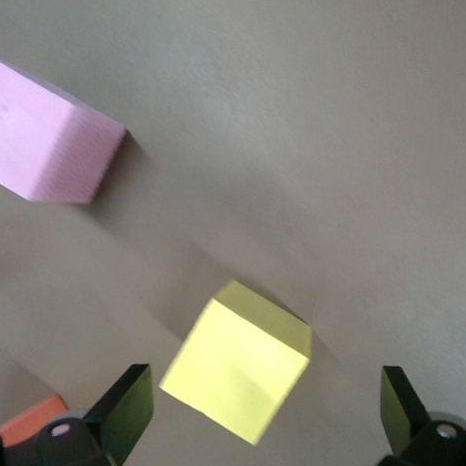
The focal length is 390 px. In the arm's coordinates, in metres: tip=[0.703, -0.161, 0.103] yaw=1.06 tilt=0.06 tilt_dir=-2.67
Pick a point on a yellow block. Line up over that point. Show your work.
Yellow block: pixel (235, 368)
Where the gripper would land: (276, 350)
Offset right in the image ~ -0.023 m
Offset up in the image ~ -0.010 m
Image right, in the arm's axes = (cos(yaw), sin(yaw)) = (cos(1.06), sin(1.06)) = (0.489, 0.872)
Image up, in the arm's axes = (-sin(yaw), cos(yaw)) = (-0.872, 0.489)
Move = offset right * image right + offset up * image up = -0.023 * (0.489, 0.872) + (-0.010) * (-0.872, 0.489) = (-0.003, -0.025) m
New position = tip + move = (0.703, -0.161) + (-0.003, -0.025) = (0.700, -0.186) m
Distance to move = sqrt((-0.003)**2 + (-0.025)**2) = 0.025 m
Lined up before the move (within 0.02 m)? 0.025 >= 0.02, so no
